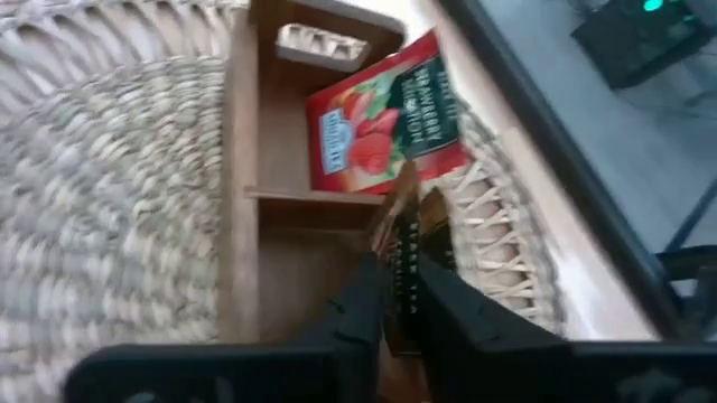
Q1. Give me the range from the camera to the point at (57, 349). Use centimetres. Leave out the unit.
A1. 12.8

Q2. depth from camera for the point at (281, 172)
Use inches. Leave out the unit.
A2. 6.8

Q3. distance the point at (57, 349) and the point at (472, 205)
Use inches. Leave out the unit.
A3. 8.5

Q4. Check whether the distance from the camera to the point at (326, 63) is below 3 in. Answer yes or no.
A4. No.

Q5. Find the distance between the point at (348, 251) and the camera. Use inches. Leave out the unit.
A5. 6.9

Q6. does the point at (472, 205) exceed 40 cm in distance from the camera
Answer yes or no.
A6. No.

